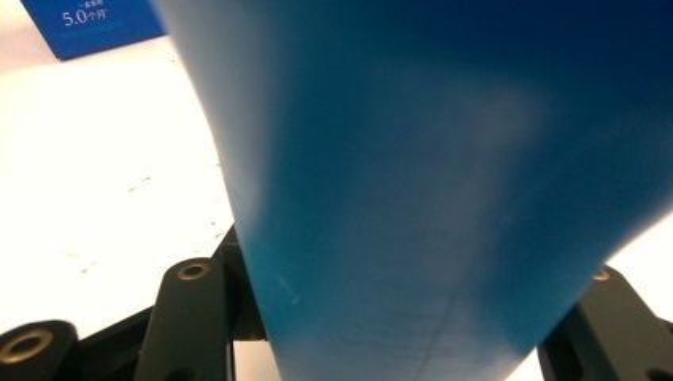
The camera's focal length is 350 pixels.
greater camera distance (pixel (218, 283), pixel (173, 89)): pixel (173, 89)
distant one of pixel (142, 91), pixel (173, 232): pixel (142, 91)
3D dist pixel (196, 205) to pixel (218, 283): 13.7 centimetres
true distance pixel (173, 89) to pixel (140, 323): 24.6 centimetres
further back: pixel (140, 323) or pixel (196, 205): pixel (196, 205)
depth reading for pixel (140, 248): 17.8 centimetres
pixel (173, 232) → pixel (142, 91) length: 14.9 centimetres
